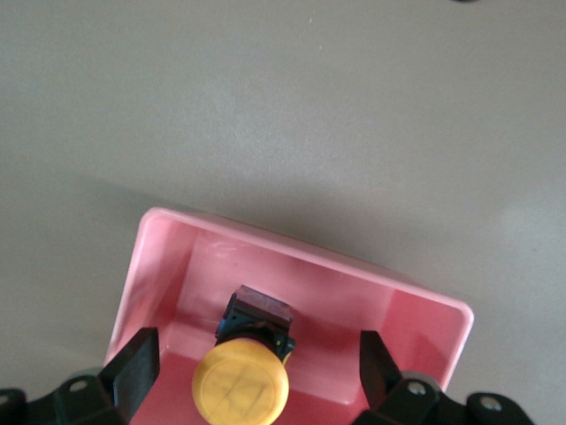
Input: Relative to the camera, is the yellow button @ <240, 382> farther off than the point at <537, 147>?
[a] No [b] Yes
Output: a
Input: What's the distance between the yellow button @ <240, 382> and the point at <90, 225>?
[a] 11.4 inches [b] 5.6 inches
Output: b
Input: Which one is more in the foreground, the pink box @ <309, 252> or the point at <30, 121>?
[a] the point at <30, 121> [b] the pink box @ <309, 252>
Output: b
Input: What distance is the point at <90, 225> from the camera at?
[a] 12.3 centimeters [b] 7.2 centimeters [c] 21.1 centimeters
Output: c
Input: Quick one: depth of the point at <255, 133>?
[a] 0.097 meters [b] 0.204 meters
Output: b
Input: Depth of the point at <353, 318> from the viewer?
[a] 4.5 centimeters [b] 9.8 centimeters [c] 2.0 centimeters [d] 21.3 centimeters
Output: d
